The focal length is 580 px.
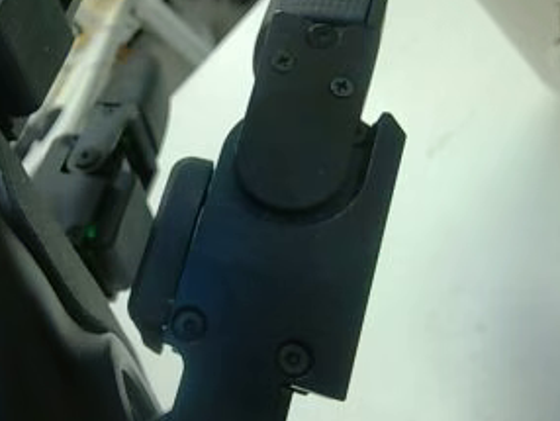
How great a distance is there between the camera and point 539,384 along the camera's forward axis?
0.593 feet

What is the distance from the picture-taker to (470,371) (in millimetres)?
198

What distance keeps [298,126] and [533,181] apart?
17.0cm

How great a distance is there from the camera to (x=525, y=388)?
183 millimetres

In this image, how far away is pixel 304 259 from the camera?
8.1 cm

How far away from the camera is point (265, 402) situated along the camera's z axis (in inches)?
3.01

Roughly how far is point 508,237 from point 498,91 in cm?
8.2

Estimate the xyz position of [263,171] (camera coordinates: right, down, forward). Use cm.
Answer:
(-0.2, -0.5, 8.1)

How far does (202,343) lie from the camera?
7.7 centimetres

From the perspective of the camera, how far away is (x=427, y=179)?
0.892ft

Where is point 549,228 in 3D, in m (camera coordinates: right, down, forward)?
(0.086, 0.006, 0.213)

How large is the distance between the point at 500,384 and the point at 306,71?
0.461 feet

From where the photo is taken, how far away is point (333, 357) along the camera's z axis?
7.9 cm

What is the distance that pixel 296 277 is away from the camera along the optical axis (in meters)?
0.080

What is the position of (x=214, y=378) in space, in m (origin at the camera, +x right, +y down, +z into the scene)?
(-0.009, 0.022, 0.076)
